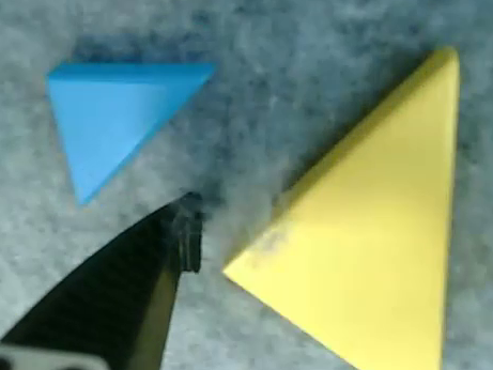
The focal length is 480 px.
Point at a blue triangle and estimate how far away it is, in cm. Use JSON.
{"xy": [111, 107], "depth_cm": 9.8}
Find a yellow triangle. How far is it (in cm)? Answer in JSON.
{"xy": [350, 263], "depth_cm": 10.9}
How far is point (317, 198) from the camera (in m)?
0.10
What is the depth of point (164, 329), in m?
0.10
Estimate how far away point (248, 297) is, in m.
0.13
